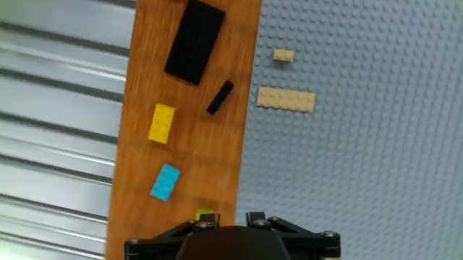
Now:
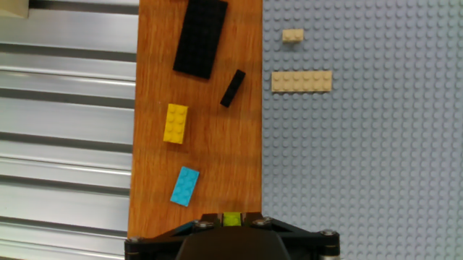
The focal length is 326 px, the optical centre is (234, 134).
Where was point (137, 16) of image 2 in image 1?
[133, 12]
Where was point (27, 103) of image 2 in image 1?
[15, 84]
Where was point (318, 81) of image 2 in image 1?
[302, 102]
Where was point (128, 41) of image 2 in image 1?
[122, 36]
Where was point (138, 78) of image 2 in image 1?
[129, 74]
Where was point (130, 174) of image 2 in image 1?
[113, 165]
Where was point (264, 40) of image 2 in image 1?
[256, 54]
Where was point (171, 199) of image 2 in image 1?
[151, 193]
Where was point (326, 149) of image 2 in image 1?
[301, 163]
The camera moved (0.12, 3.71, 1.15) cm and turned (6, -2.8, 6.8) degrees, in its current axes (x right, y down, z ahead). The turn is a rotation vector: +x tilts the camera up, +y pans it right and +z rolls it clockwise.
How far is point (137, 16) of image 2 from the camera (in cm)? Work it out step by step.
Match in image 1: (133, 12)
Lens distortion: small
With the camera's turn undone = (133, 12) rotated by (-6, 2.8, -6.8) degrees = (142, 62)
Parallax in y = 62 - 16 = 46 px
Pixels from centre = 62 - 134 = -72 px
Depth = (focal length * move down - pixels from centre * move ahead) / parallax = (326 * 3.71 - (-72) * 1.15) / 46 = (1209.46 - (-82.8)) / 46 = 1292.26 / 46 = 28.1 cm
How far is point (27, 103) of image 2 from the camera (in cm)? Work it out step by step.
Match in image 1: (15, 84)
Lens distortion: small
With the camera's turn undone = (15, 84) rotated by (-6, 2.8, -6.8) degrees = (36, 144)
Parallax in y = 144 - 103 = 41 px
Pixels from centre = 144 - 134 = 10 px
Depth = (focal length * move down - pixels from centre * move ahead) / parallax = (326 * 3.71 - 10 * 1.15) / 41 = (1209.46 - 11.5) / 41 = 1197.96 / 41 = 29.2 cm
